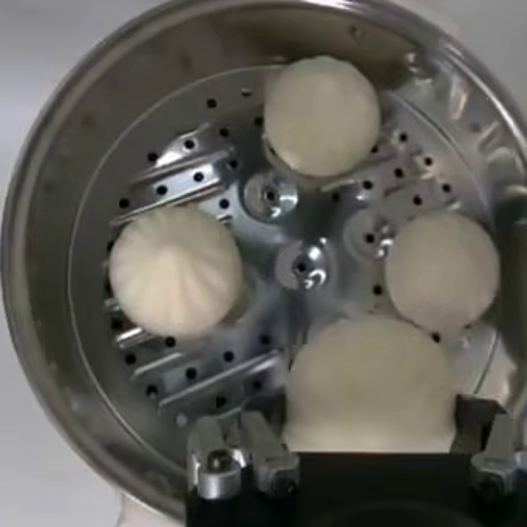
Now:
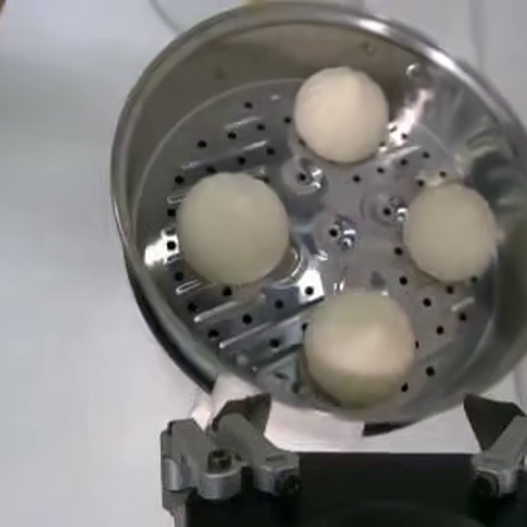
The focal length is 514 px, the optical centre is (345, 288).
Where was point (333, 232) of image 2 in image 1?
[300, 267]
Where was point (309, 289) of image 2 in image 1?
[265, 339]
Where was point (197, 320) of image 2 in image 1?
[136, 374]
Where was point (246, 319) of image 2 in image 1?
[190, 373]
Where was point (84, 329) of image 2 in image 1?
hidden
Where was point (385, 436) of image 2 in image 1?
hidden
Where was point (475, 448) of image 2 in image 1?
hidden
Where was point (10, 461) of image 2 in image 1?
out of view
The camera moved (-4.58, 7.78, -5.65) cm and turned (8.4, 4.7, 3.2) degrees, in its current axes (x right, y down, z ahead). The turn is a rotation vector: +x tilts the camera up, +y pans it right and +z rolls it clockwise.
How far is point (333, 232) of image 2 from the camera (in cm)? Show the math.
Match in image 1: (300, 267)
Lens distortion: small
Corrected for the turn = (300, 267) rotated by (-8.4, -4.7, -3.2) degrees = (258, 347)
Disparity in y = 347 − 232 = 115 px
Pixels from centre = 347 − 288 = 59 px
Depth = (focal length × move down − pixels from centre × move ahead) / disparity = (514 × 7.78 − 59 × (-5.65)) / 115 = (3998.92 − (-333.35)) / 115 = 4332.27 / 115 = 37.7 cm
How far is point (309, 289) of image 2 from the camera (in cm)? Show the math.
Match in image 1: (265, 339)
Lens distortion: small
Corrected for the turn = (265, 339) rotated by (-8.4, -4.7, -3.2) degrees = (224, 424)
Disparity in y = 424 − 289 = 135 px
Pixels from centre = 424 − 288 = 136 px
Depth = (focal length × move down − pixels from centre × move ahead) / disparity = (514 × 7.78 − 136 × (-5.65)) / 135 = (3998.92 − (-768.4)) / 135 = 4767.32 / 135 = 35.3 cm
